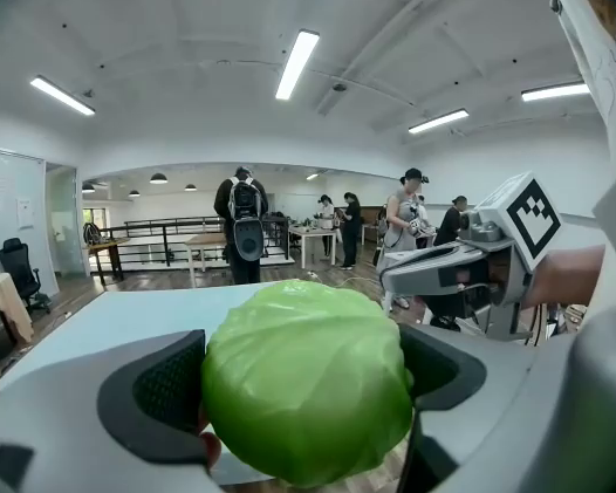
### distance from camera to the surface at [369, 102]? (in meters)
2.73

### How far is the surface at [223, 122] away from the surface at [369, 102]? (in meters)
2.74

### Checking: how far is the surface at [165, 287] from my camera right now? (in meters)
2.11

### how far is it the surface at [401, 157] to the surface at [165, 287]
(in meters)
5.72

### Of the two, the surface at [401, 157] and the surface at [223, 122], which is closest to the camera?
surface at [223, 122]

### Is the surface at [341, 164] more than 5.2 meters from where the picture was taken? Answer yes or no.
No.

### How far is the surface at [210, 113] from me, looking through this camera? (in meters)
2.35

